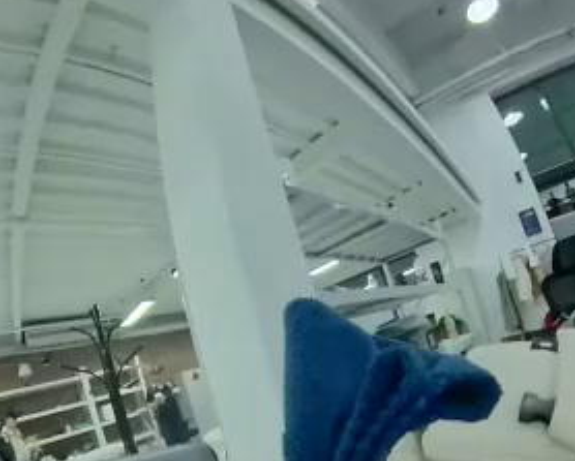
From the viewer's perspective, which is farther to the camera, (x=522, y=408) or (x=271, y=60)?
(x=271, y=60)

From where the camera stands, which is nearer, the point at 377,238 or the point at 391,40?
the point at 377,238

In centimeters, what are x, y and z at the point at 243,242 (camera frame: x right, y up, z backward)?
(-9.4, -2.5, -67.0)

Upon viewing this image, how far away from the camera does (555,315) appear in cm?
108.9

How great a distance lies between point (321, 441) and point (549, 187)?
6274 mm

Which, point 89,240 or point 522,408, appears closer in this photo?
point 522,408

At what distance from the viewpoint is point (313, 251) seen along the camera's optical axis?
6.488ft

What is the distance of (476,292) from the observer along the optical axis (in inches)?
190.12

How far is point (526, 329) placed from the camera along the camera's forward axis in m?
4.12

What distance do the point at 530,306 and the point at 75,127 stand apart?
6069 millimetres

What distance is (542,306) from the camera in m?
4.00

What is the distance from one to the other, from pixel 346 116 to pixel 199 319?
1.83 metres

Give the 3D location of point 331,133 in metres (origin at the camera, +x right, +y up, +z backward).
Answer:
(0.338, 0.782, -2.523)

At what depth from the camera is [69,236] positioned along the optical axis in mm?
2786

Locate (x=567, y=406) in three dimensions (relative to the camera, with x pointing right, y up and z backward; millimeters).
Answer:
(208, -117, -149)

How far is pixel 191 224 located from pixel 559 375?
773 mm

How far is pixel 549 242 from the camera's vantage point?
4.11 m

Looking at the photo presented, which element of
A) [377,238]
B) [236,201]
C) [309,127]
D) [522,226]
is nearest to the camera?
[236,201]

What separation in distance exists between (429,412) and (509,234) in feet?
19.22

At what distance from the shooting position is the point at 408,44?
17.551ft

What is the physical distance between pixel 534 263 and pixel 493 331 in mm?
1412

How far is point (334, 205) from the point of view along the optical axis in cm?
134.7

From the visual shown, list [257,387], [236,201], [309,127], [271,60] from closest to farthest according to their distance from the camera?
[257,387] → [236,201] → [271,60] → [309,127]
